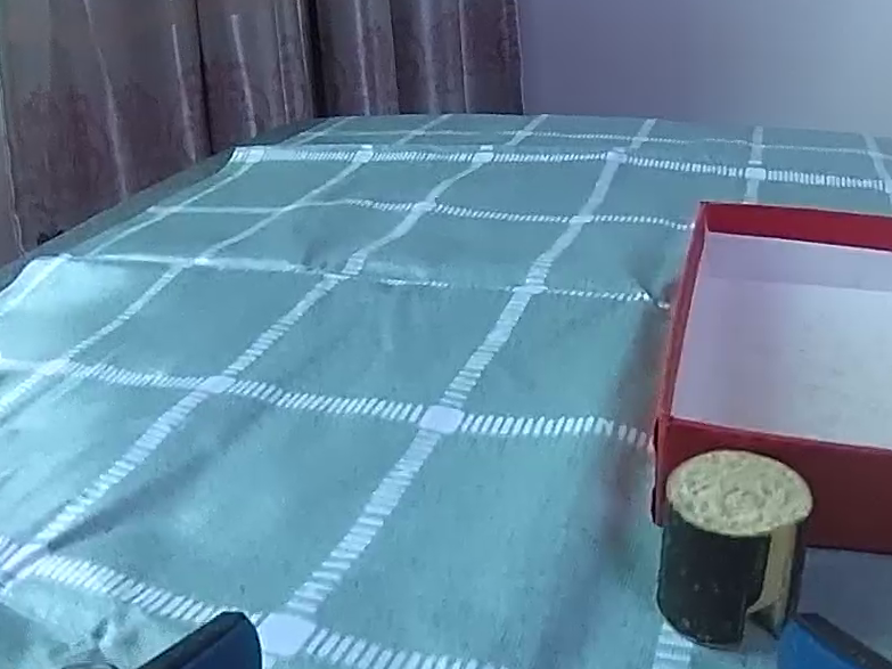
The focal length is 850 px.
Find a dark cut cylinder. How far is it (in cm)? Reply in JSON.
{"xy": [730, 546], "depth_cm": 17.5}
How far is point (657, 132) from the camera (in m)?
0.637
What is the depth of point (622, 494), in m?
0.238
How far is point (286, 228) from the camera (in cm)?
45.2
